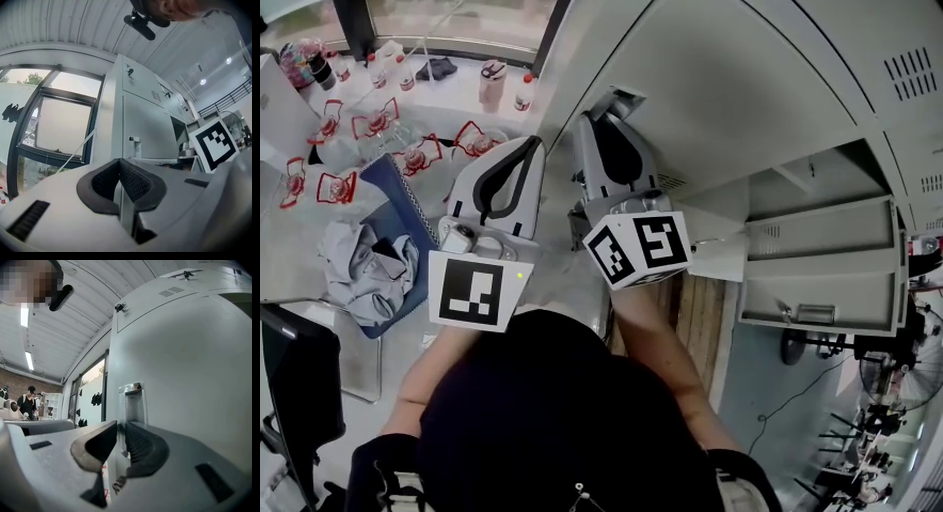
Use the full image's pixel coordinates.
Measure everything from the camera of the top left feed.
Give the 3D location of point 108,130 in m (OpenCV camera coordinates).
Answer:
(-0.049, 0.013, 0.206)

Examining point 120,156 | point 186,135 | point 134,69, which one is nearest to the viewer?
point 120,156

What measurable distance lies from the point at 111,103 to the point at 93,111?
2.571ft

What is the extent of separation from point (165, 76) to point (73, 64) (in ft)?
6.399

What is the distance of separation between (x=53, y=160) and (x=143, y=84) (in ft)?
3.304

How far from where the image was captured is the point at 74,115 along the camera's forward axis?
0.872 m

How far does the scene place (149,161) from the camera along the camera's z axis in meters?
0.113

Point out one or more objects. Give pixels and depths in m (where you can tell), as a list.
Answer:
- lockers [144, 113]: 0.269 m
- window [63, 123]

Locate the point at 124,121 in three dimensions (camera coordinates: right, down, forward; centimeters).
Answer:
(-0.3, -1.4, 21.2)

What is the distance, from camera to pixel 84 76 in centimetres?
113.1

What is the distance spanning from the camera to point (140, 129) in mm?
231

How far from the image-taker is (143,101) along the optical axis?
0.294m

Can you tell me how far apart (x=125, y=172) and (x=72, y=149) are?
991 mm

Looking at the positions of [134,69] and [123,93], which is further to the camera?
[134,69]

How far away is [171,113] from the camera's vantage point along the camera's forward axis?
1.307 feet

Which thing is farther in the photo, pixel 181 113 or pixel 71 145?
pixel 71 145

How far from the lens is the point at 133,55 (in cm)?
113.9

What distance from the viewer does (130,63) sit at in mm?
421
